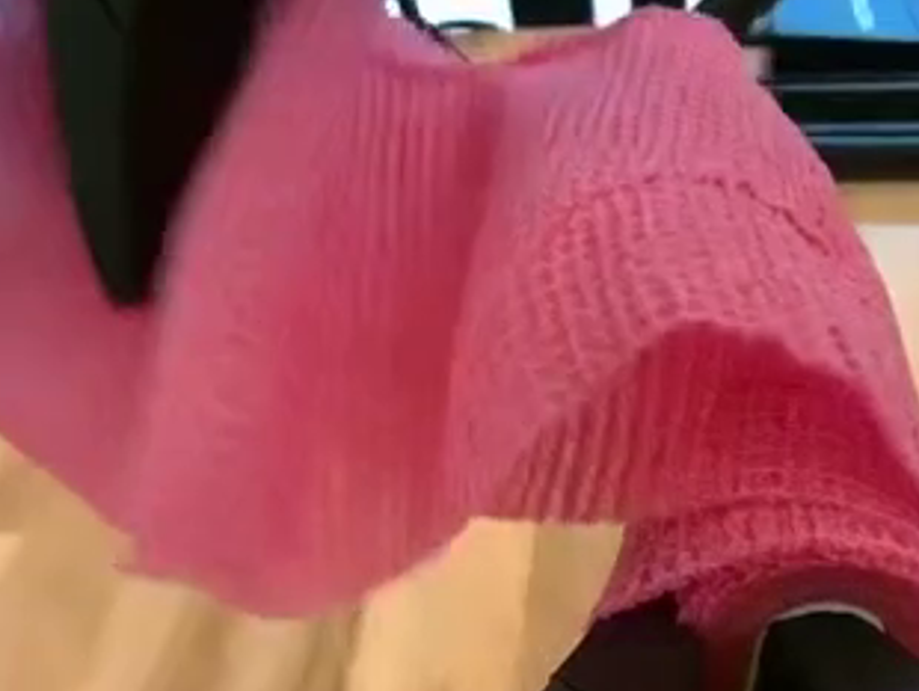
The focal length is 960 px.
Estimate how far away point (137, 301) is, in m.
0.128
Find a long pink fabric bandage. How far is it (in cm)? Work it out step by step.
Position in the image: (410, 389)
Edges: (208, 585), (422, 38)
Span in the image = sqrt((422 - 208)^2 + (585 - 38)^2) = 587 px
Physical span: about 8.1 cm
Distance = focal length * physical span / span in the image = 960 * 8.1 / 587 = 13.2 cm
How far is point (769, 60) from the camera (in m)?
0.511
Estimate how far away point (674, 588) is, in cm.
9.0
